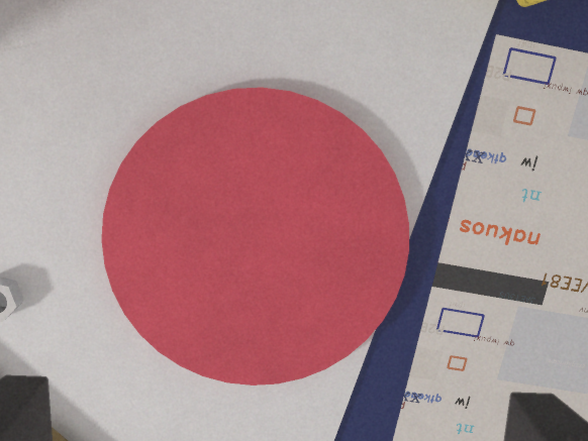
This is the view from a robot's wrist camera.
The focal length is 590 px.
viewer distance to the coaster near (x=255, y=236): 19.5 centimeters
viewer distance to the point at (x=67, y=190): 19.3 centimeters
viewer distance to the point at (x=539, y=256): 20.8 centimeters
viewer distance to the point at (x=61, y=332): 20.3 centimeters
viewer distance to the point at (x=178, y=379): 20.9 centimeters
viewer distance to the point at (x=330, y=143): 19.0 centimeters
